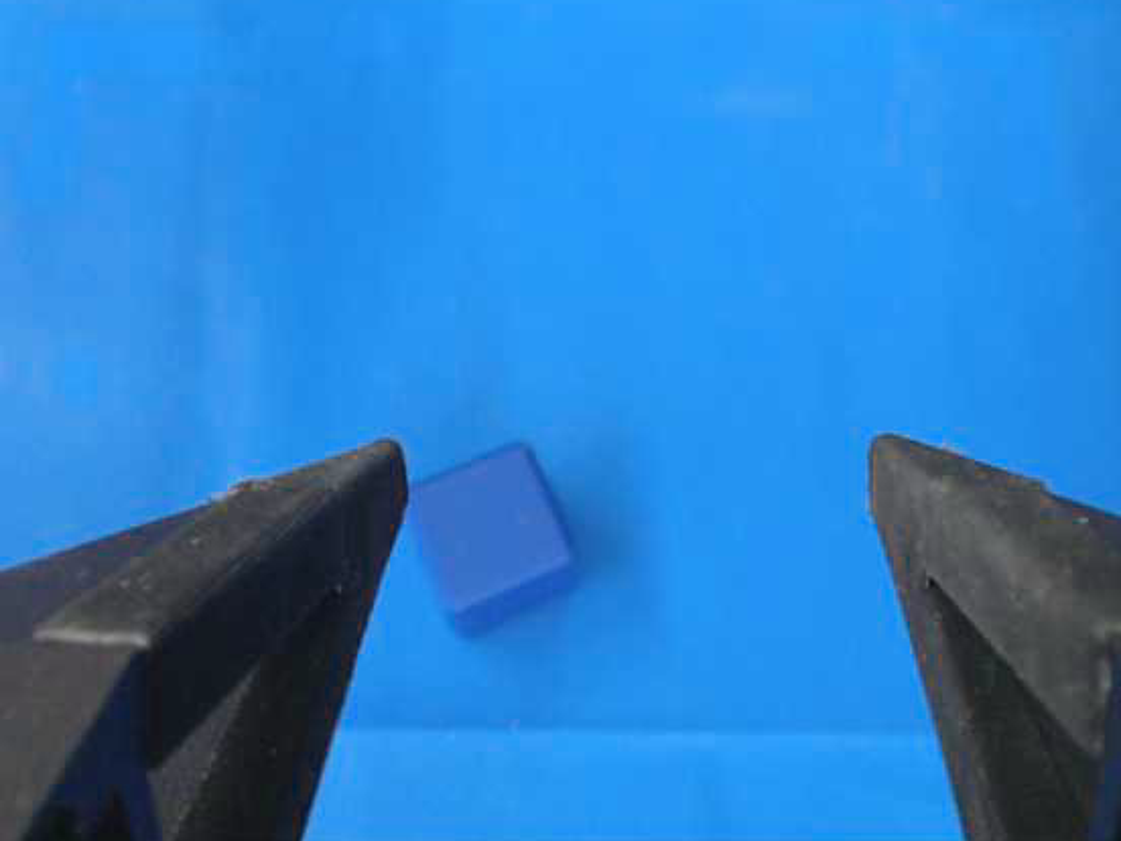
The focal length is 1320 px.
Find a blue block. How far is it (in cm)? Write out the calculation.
Position in the image: (494, 541)
Opposite edges: (464, 466), (520, 608)
Apparent size = sqrt((520 - 464)^2 + (608 - 466)^2) = 153 px
True size ≈ 4.5 cm
Distance = focal length * true size / apparent size = 1320 * 4.5 / 153 = 38.8 cm
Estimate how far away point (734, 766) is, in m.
0.393
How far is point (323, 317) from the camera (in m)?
0.427
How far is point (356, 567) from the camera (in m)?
0.140
